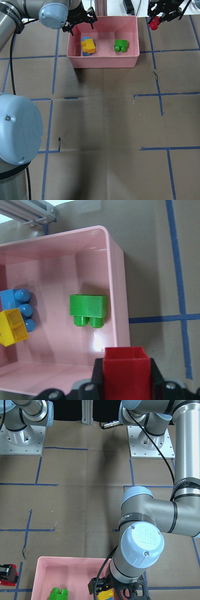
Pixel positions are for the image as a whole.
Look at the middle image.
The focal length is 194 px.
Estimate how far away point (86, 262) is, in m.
0.368
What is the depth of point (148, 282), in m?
0.335
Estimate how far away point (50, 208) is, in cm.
36.8
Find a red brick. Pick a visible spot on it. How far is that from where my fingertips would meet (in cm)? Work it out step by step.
Where the fingertips would meet: pixel (124, 369), depth: about 16.0 cm
Red brick: pixel (126, 368), depth: about 13.0 cm
Forward = object depth - fingertip depth = 13.0 - 16.0 = -3.0 cm
Right of the fingertips: about -0.1 cm
Down from the fingertips: about -1.2 cm
Straight-line distance = sqrt(forward^2 + right^2 + down^2) = sqrt((-3.0)^2 + (-0.1)^2 + (-1.2)^2) = 3.2 cm
